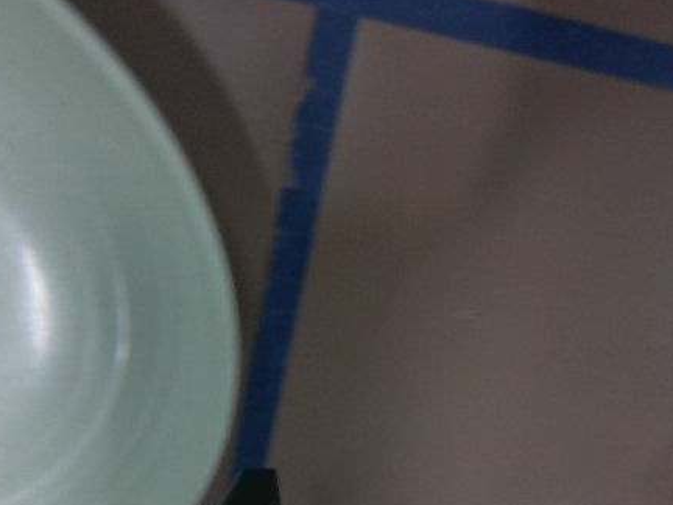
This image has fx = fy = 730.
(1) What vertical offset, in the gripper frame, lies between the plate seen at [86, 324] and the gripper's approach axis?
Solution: Jog 3.2 centimeters up.
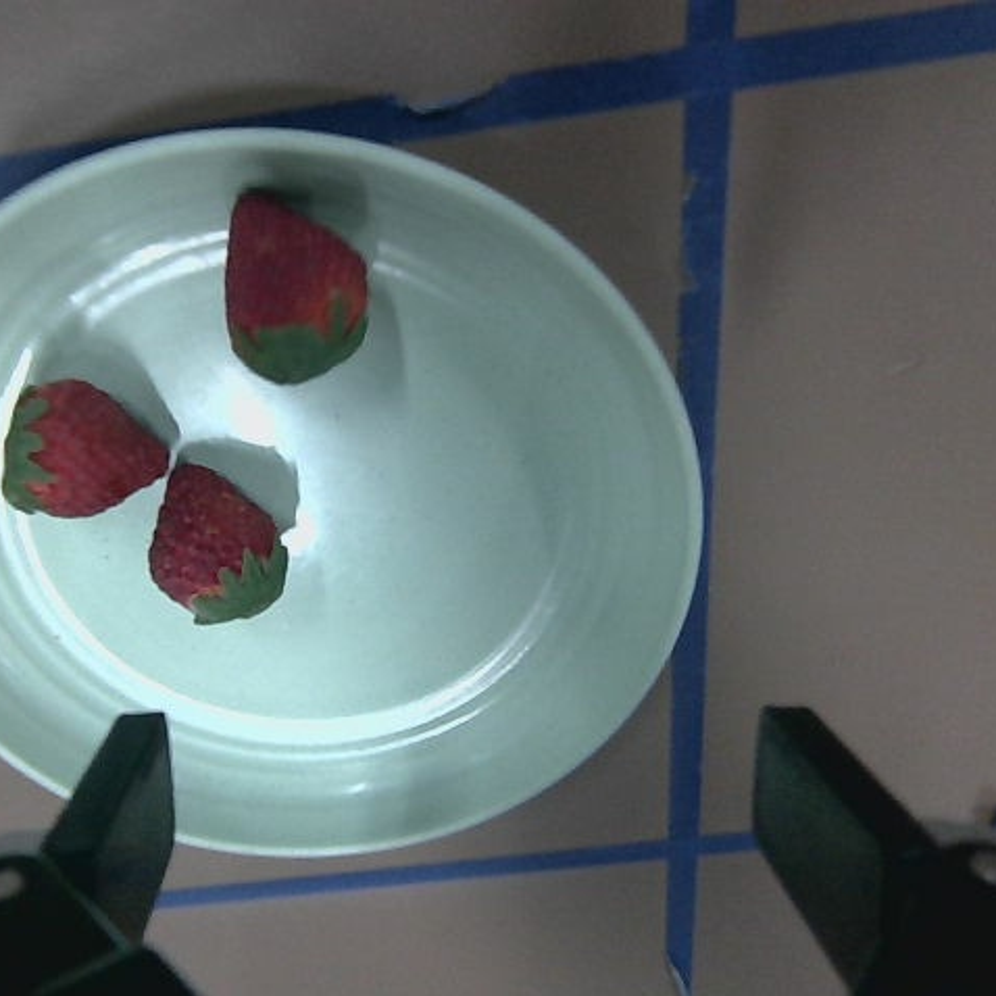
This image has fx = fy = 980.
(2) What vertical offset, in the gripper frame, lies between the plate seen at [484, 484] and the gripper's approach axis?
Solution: Jog 2.5 centimeters up.
